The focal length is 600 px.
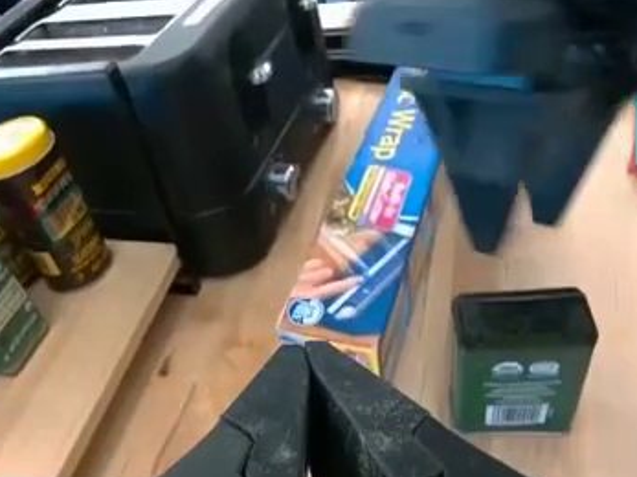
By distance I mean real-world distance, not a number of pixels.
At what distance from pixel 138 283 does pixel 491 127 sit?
248 millimetres

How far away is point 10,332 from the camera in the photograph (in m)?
0.33

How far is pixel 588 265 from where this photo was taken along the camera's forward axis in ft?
1.32

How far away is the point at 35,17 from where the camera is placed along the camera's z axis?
462mm

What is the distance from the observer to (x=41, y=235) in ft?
1.14

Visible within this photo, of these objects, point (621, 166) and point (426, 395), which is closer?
point (426, 395)

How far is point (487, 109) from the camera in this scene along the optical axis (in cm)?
22.0

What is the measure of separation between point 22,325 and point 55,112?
0.13 m

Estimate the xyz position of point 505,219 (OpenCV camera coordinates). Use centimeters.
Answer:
(7.0, -0.7, 23.6)

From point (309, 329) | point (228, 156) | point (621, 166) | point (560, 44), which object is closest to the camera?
point (560, 44)

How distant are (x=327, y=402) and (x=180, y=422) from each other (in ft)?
0.97

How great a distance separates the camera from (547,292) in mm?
285

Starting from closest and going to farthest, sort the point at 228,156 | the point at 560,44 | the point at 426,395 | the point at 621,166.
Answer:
the point at 560,44
the point at 426,395
the point at 228,156
the point at 621,166

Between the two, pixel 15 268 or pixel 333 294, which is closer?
pixel 333 294

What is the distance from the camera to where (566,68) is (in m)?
0.18

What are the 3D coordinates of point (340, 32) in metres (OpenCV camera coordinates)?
(0.021, -0.225, 0.668)

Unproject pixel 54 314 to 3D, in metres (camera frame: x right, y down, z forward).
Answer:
(-0.172, 0.049, 0.367)

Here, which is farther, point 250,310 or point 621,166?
point 621,166

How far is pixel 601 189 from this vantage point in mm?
452

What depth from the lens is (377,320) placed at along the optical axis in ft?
1.04

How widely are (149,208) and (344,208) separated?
0.13 metres

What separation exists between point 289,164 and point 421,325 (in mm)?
164

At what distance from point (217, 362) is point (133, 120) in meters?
0.16
